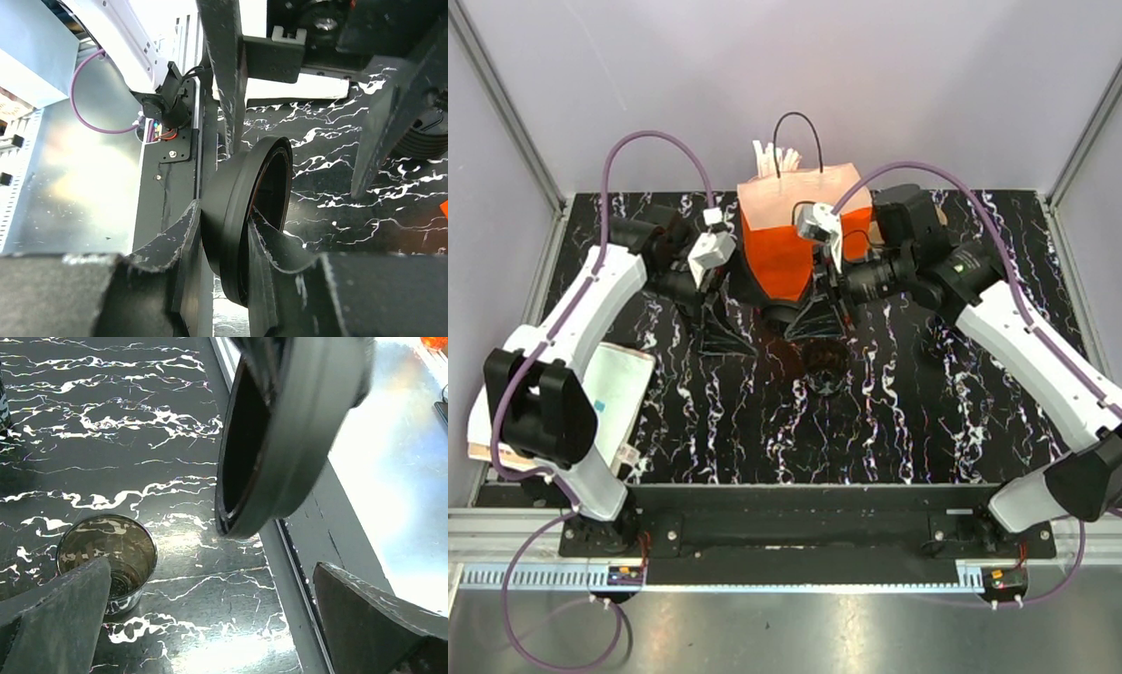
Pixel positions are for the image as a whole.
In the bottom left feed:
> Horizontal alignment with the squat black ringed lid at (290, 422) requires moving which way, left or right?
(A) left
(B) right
B
